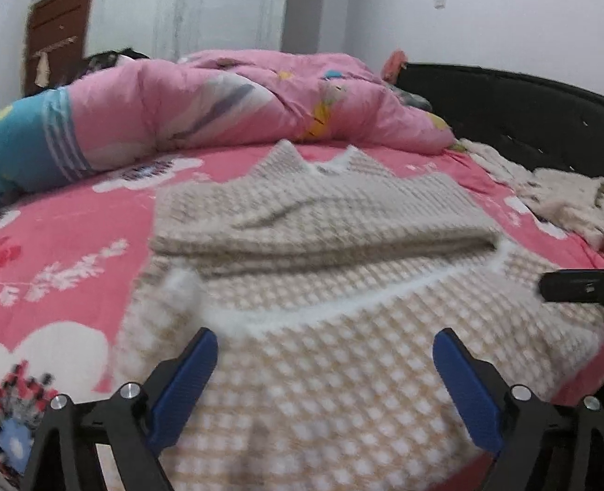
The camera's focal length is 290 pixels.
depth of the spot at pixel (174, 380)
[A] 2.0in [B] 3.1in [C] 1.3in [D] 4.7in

[B] 3.1in

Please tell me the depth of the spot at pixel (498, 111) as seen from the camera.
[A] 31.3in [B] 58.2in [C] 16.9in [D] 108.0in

[A] 31.3in

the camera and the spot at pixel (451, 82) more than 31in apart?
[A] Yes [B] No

[A] Yes

